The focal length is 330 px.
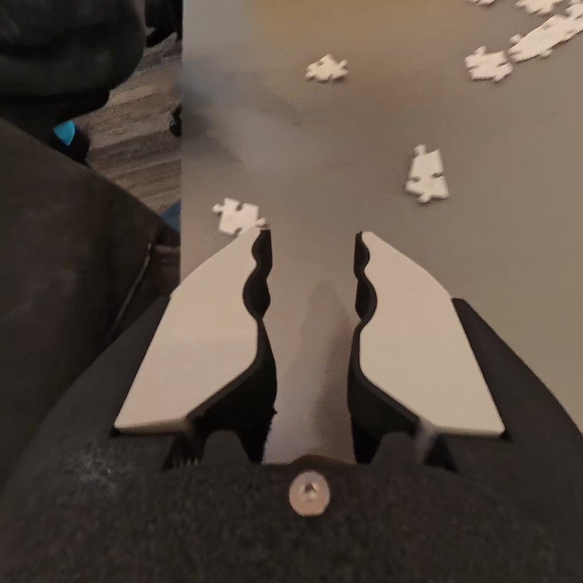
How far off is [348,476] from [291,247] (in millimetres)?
172

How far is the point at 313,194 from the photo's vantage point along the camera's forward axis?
0.751ft

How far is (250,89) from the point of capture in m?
0.296

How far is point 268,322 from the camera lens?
19.8 cm

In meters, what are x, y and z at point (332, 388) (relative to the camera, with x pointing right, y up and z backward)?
(0.022, -0.048, -0.174)

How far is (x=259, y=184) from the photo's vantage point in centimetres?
24.5

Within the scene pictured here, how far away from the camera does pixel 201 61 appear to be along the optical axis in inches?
13.26

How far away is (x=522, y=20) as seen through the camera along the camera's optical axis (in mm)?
251

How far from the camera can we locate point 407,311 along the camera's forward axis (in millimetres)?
87

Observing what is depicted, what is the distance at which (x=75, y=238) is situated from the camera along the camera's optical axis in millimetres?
217

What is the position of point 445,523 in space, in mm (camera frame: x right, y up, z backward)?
(22, -32, -48)

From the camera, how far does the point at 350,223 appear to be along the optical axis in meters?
0.212

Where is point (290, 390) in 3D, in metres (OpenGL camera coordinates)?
(0.000, -0.050, -0.179)

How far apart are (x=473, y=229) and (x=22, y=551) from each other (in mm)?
212
